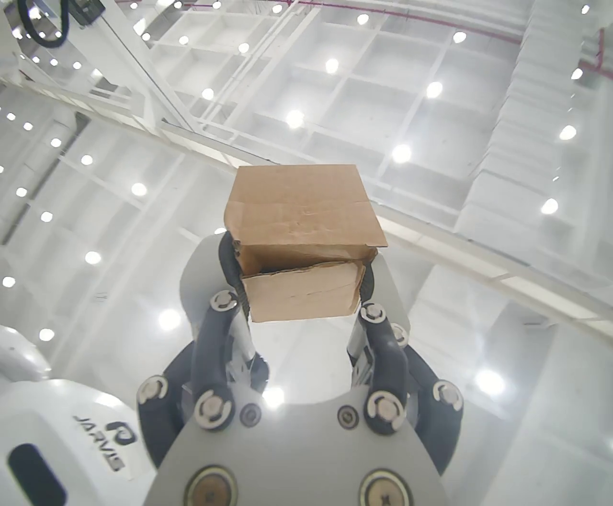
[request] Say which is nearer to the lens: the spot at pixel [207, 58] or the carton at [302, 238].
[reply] carton at [302, 238]
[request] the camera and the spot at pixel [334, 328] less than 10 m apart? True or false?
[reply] True
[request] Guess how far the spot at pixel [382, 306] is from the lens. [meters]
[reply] 0.09
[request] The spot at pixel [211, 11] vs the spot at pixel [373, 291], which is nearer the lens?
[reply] spot at pixel [373, 291]
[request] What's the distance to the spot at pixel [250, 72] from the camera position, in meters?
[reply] 6.62
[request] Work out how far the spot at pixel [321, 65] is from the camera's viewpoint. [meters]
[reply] 6.46
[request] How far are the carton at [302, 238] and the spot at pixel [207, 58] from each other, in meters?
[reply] 9.43
